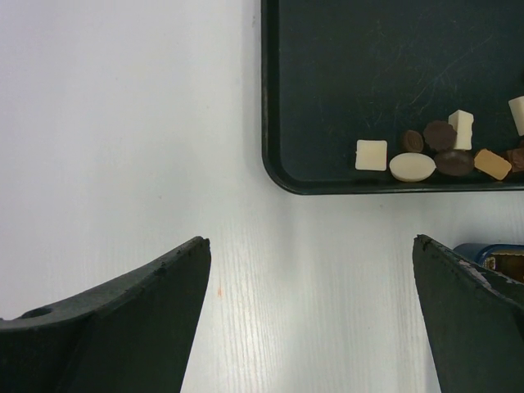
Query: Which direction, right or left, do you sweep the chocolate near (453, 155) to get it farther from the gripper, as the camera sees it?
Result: Right
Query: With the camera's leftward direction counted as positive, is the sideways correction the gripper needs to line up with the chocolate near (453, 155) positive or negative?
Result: Negative
